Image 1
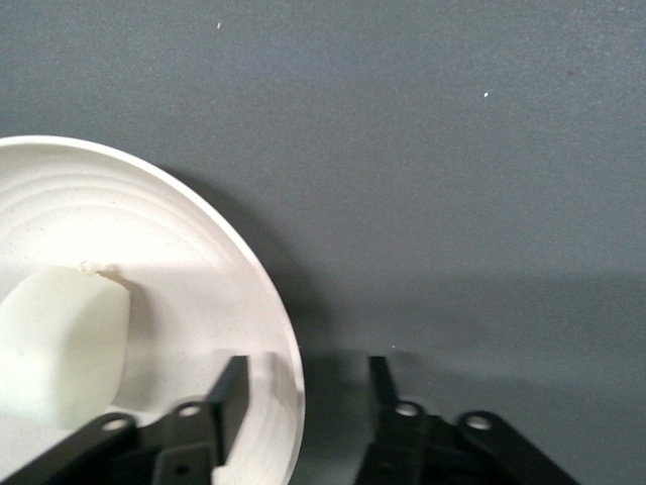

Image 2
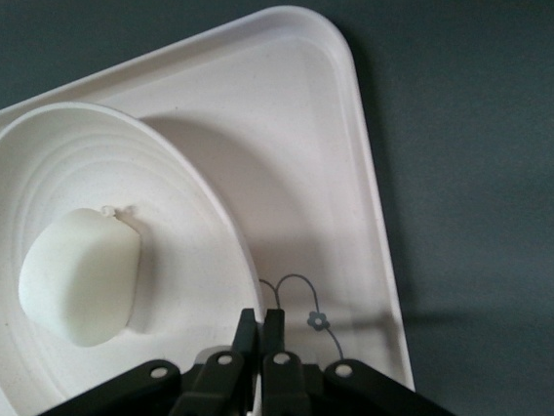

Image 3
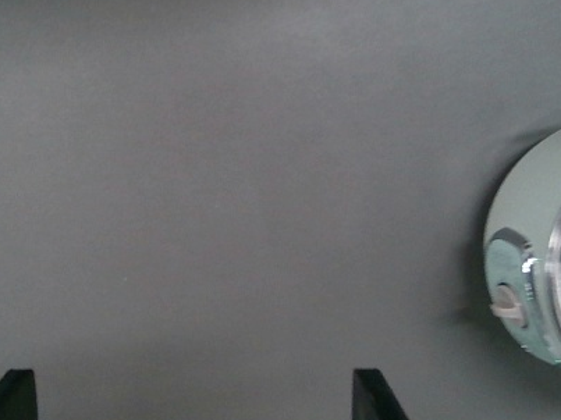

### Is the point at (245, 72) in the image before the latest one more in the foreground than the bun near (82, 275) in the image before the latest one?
No

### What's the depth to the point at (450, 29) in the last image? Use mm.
548

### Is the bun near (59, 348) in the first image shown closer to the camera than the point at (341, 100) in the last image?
Yes

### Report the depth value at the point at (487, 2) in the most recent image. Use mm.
547

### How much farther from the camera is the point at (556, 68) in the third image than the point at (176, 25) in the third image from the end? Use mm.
398

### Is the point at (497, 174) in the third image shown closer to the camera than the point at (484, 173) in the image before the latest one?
No

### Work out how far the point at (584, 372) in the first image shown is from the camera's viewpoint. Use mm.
169

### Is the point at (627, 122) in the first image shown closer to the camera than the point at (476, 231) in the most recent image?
Yes

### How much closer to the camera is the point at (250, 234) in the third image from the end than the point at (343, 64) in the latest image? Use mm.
374

